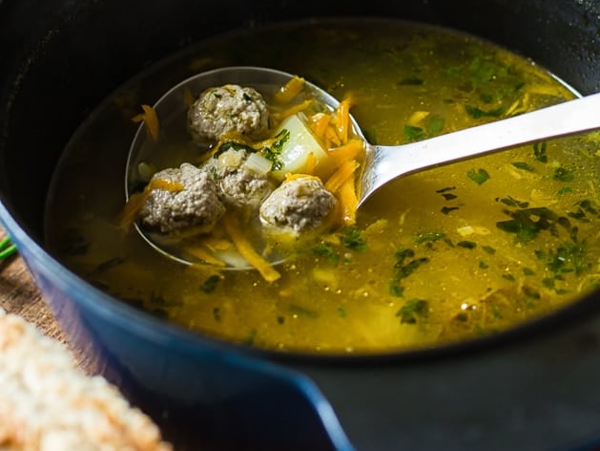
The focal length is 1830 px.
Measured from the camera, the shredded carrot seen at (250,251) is 0.676m away.
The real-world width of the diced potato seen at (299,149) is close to 0.017m.
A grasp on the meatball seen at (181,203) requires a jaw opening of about 0.031m.
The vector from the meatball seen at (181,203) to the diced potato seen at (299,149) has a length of 0.054m.
